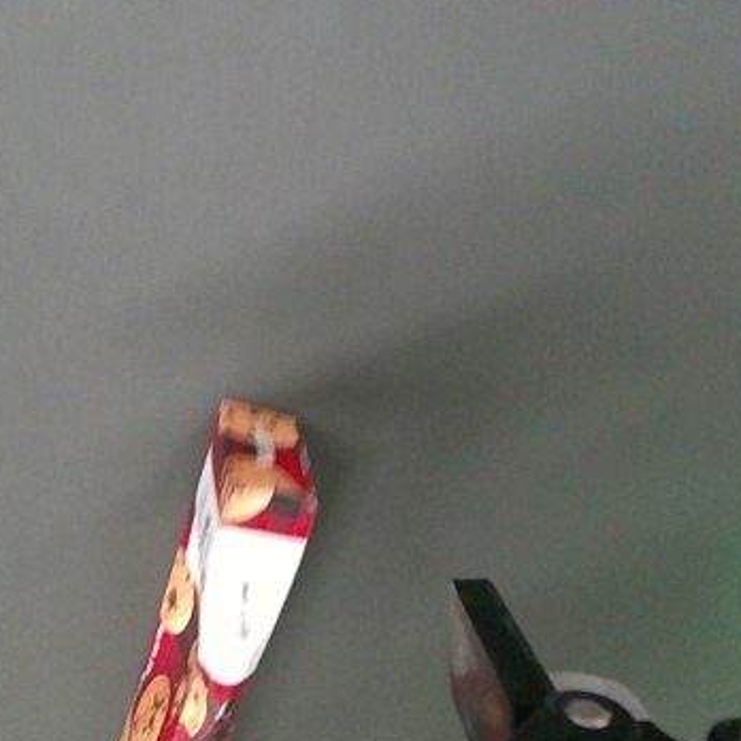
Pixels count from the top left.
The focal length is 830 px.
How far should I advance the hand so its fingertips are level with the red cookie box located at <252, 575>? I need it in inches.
~7.5 in
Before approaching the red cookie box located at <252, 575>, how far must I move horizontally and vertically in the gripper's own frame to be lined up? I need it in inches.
right 0.3 in and down 3.7 in
